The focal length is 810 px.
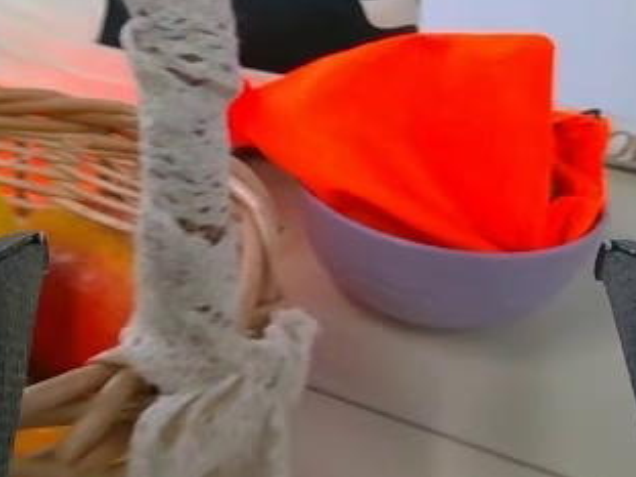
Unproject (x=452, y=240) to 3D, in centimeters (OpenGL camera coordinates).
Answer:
(5.1, -0.1, -31.5)

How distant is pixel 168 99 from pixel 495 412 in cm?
21.1

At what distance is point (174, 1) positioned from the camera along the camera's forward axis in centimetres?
12.8

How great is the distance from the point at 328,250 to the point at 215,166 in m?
0.190

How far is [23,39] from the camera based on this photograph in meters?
0.403

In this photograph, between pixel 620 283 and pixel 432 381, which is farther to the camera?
pixel 432 381

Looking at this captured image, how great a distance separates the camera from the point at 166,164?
5.21 inches

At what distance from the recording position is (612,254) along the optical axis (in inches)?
4.12

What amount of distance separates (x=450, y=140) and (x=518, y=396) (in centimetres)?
9.9

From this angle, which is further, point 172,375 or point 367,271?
point 367,271

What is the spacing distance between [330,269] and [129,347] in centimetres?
19.8

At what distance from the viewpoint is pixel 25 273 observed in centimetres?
9.5

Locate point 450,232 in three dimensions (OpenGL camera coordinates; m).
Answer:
(0.050, 0.003, -0.316)

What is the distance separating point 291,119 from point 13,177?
0.111 meters

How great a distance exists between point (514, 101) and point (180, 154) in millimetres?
204

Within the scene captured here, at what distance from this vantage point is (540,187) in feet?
1.055

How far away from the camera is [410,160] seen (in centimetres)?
31.9

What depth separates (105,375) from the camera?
134 mm

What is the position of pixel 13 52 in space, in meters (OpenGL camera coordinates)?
(-0.157, 0.096, -0.401)

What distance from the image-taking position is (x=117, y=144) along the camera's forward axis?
0.886 feet
